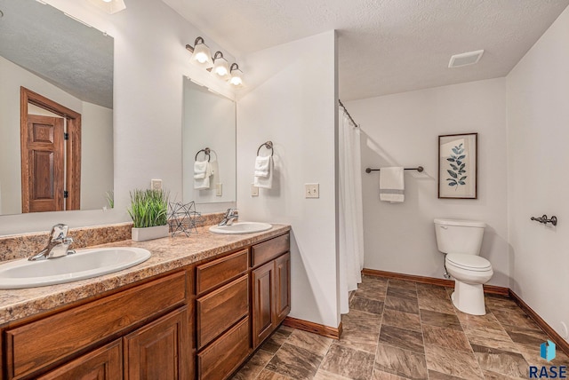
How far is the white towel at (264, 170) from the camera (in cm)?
208.0
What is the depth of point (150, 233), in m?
1.456
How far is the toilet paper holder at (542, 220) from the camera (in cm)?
191.0
